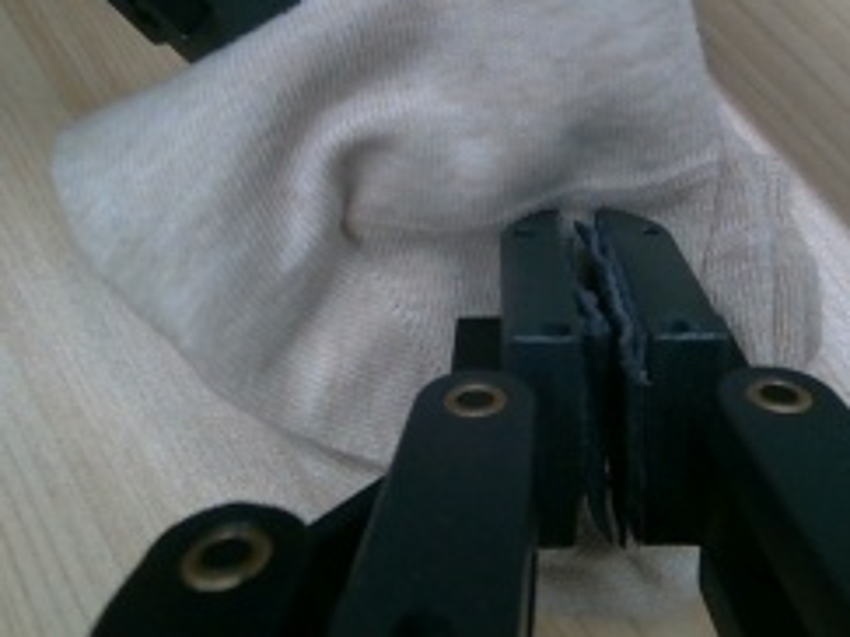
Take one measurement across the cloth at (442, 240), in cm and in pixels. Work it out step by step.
True span ≈ 7.1 cm
Edge pixels: (210, 384), (704, 79)
Span in pixels = √((704 − 210)² + (384 − 79)²) = 581 px
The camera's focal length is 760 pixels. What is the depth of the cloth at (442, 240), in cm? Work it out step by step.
Depth = focal length × true span ÷ span in pixels = 760 × 7.1 ÷ 581 = 9.3 cm
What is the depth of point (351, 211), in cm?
8.7
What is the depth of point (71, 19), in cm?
13.6
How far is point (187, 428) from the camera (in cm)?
11.6
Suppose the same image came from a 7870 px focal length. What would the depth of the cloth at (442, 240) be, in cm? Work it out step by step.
Depth = focal length × true span ÷ span in pixels = 7870 × 7.1 ÷ 581 = 96.2 cm
